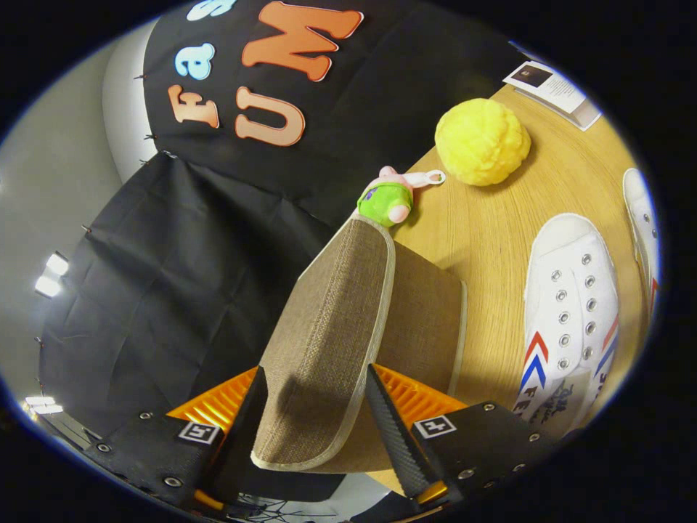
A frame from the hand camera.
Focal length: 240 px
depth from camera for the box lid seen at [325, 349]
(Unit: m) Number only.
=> 0.132
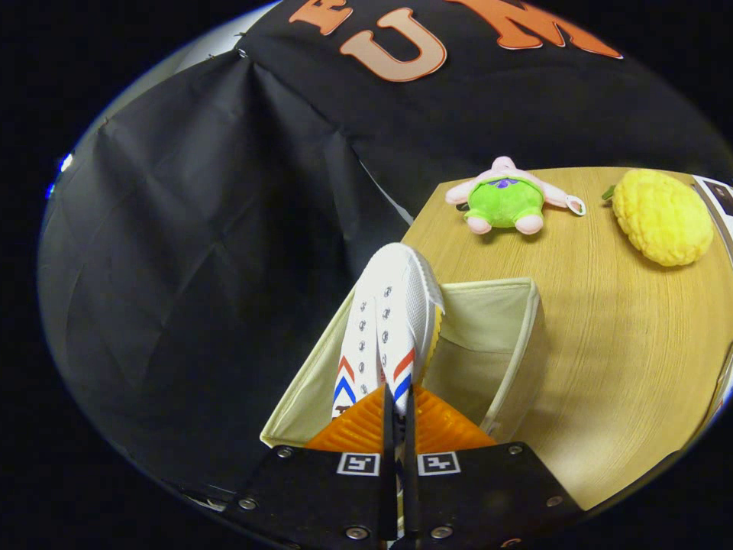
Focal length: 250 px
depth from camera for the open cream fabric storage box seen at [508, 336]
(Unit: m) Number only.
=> 0.218
